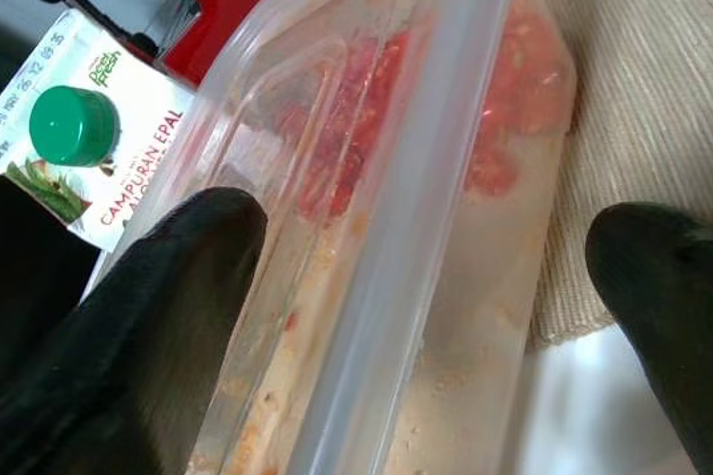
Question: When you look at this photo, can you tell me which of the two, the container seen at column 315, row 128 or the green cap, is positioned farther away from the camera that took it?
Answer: the green cap

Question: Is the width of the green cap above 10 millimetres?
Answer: yes

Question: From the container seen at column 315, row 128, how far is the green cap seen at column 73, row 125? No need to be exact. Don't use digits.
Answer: one hundred twenty millimetres

